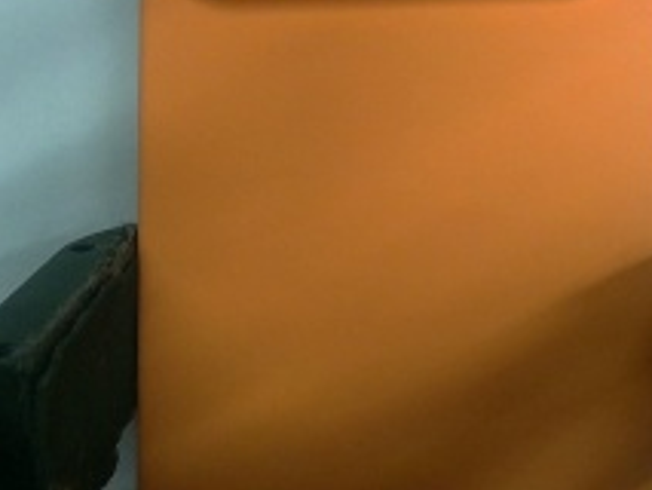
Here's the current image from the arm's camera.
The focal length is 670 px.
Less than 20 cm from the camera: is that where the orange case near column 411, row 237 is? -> Yes
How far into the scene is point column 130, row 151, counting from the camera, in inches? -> About 4.4 in
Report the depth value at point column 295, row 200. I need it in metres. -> About 0.084 m
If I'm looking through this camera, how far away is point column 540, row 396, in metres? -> About 0.082 m
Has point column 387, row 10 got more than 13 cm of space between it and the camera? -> No
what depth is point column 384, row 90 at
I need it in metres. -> About 0.083 m
